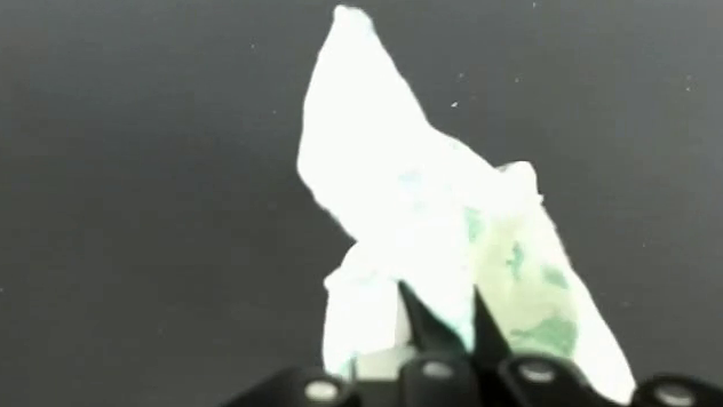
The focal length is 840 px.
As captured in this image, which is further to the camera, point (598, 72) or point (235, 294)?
point (235, 294)

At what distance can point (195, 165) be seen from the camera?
389 millimetres

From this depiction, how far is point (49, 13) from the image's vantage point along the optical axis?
1.215 feet

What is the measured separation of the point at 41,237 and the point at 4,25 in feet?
0.333

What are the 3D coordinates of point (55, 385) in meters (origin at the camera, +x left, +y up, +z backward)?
(0.161, -0.096, -0.425)

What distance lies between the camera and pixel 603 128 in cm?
38.1

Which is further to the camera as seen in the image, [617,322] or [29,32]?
[617,322]

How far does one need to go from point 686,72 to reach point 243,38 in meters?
0.191

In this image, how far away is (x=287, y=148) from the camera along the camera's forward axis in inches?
15.20

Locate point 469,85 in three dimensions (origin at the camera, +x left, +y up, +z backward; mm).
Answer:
(-47, 52, -377)

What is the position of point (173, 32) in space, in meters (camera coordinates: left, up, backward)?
(0.084, 0.076, -0.372)

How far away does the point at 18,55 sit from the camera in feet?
1.233

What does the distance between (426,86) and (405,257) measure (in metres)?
0.232

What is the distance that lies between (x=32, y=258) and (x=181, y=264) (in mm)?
75

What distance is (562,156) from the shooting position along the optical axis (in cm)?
38.5

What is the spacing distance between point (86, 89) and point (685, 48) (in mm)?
263

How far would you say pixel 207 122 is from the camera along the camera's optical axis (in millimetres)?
383

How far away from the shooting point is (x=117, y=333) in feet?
1.362

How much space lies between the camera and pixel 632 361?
413 millimetres

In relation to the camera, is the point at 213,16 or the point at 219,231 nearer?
the point at 213,16

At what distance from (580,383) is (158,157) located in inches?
11.59
